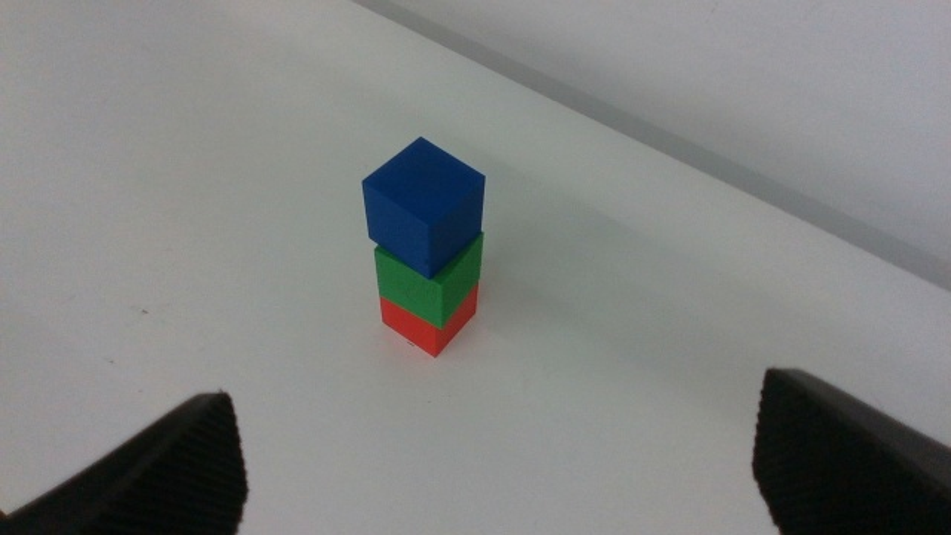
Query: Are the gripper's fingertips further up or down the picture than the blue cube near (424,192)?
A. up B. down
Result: B
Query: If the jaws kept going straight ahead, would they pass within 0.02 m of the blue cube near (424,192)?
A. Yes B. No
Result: B
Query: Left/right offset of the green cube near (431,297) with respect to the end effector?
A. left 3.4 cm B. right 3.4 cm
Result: A
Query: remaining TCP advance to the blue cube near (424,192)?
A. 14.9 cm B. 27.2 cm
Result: B
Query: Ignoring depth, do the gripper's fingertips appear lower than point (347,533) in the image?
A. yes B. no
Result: B
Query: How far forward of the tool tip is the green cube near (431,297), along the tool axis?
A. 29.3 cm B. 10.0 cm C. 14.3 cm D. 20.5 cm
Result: A
